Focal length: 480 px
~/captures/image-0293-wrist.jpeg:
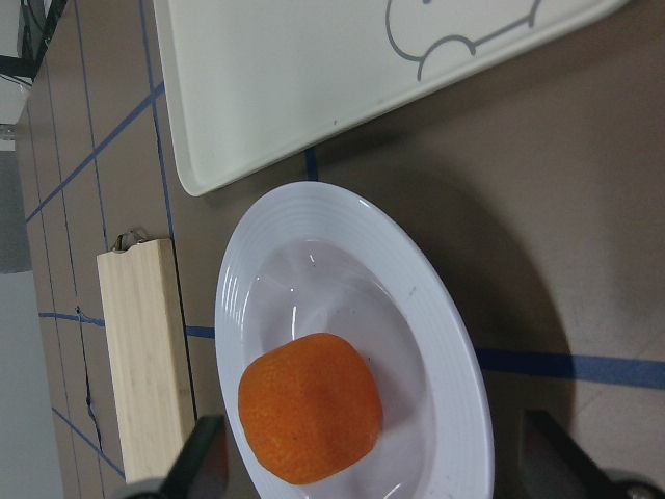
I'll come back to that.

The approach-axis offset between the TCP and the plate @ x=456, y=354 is three centimetres.
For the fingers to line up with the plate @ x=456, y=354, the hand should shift three centimetres right.
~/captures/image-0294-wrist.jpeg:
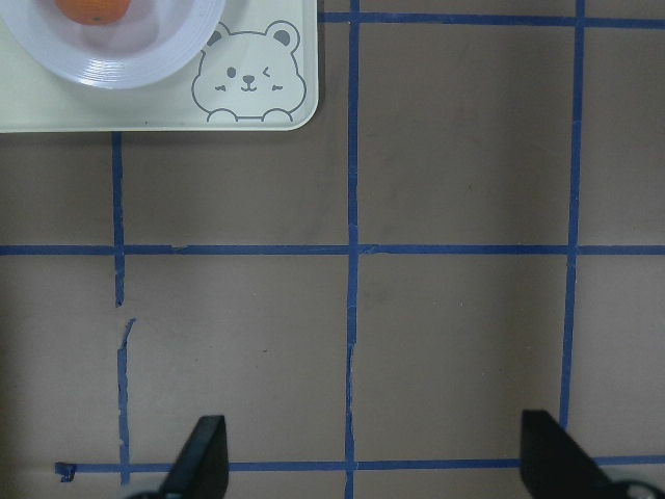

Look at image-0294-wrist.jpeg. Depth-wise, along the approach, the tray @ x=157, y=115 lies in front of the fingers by thirty-five centimetres.
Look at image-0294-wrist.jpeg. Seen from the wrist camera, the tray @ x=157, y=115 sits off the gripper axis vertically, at sixteen centimetres up.
